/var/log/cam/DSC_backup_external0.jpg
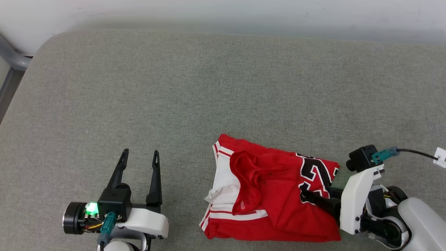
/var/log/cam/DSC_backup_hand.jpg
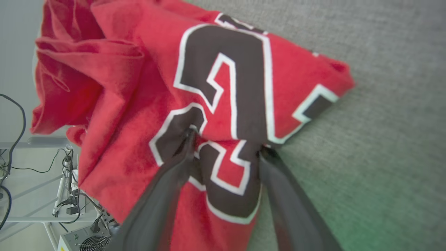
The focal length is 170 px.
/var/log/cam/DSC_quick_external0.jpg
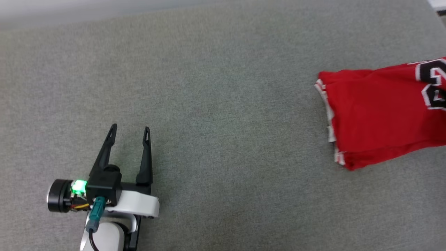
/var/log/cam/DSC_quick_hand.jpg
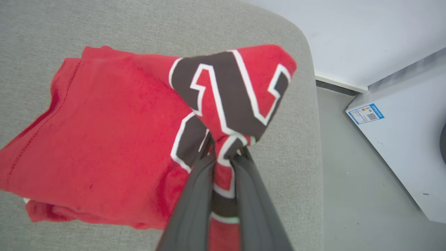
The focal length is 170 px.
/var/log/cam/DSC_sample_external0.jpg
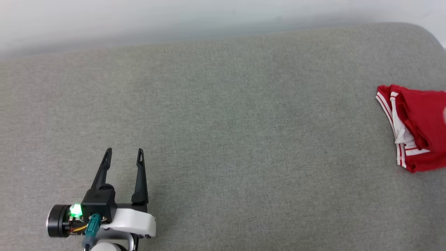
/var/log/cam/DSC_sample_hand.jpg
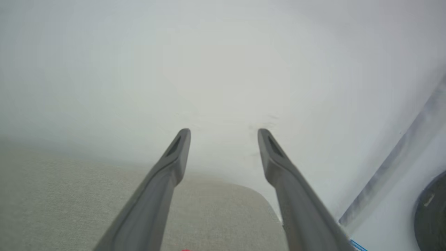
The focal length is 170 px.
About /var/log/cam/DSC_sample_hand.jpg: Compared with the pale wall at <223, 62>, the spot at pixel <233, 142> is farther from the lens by 8.9 centimeters.
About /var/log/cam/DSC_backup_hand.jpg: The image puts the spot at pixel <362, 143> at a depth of 7.2 centimeters.
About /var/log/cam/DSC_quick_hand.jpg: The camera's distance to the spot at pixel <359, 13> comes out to 42.7 centimeters.
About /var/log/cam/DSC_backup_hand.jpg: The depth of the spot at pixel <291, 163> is 8.6 centimeters.
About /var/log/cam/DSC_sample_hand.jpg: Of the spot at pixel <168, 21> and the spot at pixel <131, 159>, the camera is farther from the spot at pixel <131, 159>.
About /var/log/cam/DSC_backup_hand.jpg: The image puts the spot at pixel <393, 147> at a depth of 6.6 centimeters.
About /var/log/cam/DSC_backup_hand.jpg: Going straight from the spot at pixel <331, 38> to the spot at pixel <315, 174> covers 6.4 centimeters.
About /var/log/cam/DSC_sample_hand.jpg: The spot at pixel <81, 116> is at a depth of 48.3 centimeters.
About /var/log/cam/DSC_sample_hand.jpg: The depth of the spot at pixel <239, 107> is 51.5 centimeters.
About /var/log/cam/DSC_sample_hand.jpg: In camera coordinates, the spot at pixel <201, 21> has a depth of 42.8 centimeters.
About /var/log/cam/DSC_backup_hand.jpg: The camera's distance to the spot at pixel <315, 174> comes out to 8.1 centimeters.
